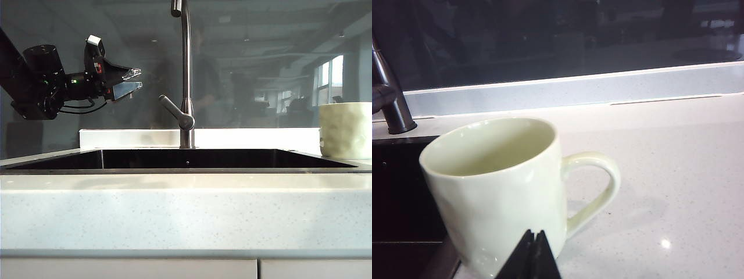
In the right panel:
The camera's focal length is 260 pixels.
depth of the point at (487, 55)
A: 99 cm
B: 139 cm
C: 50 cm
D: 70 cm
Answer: C
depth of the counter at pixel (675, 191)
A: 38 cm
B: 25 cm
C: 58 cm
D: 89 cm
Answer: B
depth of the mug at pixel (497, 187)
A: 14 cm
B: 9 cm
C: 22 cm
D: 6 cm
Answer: A
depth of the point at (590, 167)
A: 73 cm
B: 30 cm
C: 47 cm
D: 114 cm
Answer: B
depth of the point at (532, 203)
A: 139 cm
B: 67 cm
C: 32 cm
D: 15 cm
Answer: D
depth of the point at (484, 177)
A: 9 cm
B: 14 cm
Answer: B
